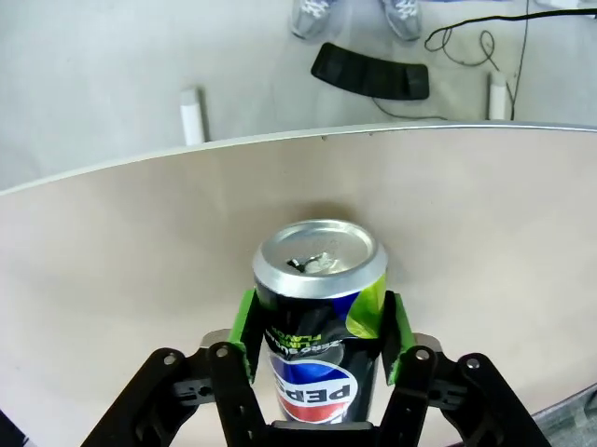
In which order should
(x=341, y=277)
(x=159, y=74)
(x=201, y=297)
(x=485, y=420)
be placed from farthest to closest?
(x=159, y=74)
(x=201, y=297)
(x=341, y=277)
(x=485, y=420)

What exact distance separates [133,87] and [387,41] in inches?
25.37

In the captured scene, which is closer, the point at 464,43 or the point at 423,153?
the point at 423,153

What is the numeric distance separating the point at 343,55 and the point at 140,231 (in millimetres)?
781

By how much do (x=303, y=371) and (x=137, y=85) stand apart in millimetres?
800

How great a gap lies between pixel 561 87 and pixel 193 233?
4.370ft

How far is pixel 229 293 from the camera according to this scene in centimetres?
16.1

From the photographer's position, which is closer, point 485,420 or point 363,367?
point 485,420

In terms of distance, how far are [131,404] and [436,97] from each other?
0.964 meters

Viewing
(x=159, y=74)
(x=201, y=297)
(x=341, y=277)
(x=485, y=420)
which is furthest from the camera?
(x=159, y=74)

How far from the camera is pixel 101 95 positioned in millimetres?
665

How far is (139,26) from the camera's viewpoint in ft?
2.018

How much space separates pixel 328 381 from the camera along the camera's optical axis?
123mm

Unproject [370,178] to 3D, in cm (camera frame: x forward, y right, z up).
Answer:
(13.8, 2.7, 2.6)

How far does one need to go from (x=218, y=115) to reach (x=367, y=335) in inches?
29.04

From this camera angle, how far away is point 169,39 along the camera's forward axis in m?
0.644

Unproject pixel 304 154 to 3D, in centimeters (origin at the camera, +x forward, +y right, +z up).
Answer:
(13.2, 0.0, 3.5)

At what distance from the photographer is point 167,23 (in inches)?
24.66

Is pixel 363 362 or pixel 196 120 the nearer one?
pixel 363 362

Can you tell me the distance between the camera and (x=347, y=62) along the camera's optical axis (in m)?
0.757

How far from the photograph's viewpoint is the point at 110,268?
0.150 meters

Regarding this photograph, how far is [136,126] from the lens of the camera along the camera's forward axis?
2.345 ft

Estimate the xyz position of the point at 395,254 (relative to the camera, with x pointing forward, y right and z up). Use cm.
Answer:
(15.5, 4.3, -0.6)
